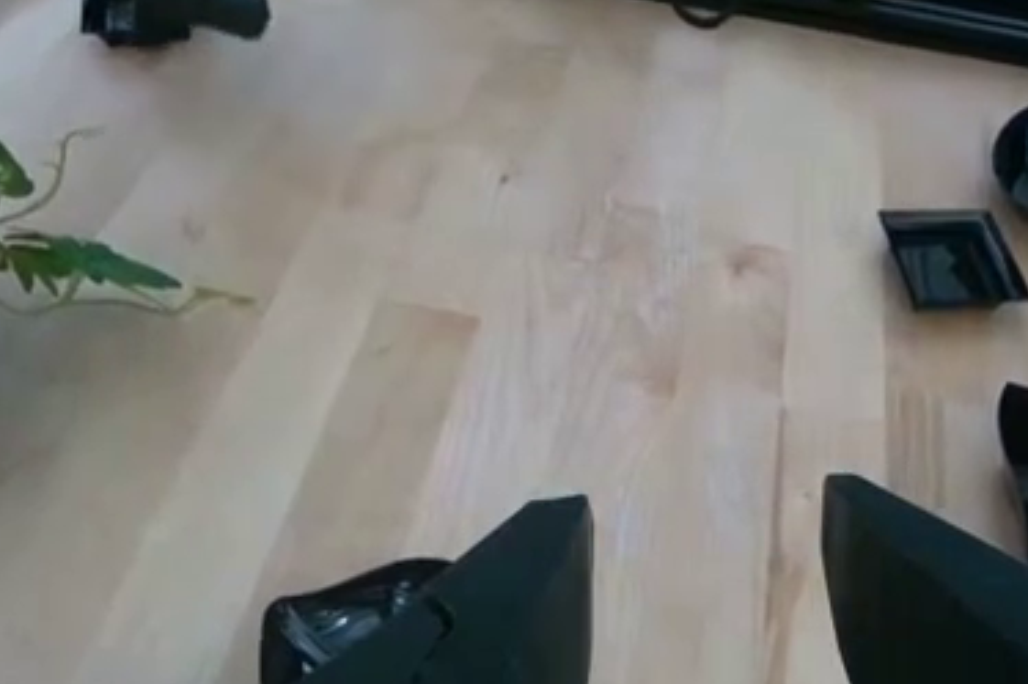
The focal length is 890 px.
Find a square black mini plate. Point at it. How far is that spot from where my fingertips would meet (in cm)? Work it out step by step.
Where the fingertips would meet: pixel (700, 507), depth ≈ 11.0 cm
Square black mini plate: pixel (949, 248), depth ≈ 44.3 cm
Ahead = object depth - fingertip depth = 44.3 - 11.0 = 33.3 cm
Right of the fingertips ≈ 15.6 cm
Down from the fingertips ≈ -7.1 cm
Straight-line distance = sqrt(ahead^2 + right^2 + down^2) = sqrt(33.3^2 + 15.6^2 + (-7.1)^2) = 37.5 cm
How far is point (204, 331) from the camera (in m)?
0.39
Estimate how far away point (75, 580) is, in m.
0.32
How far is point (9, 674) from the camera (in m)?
0.30
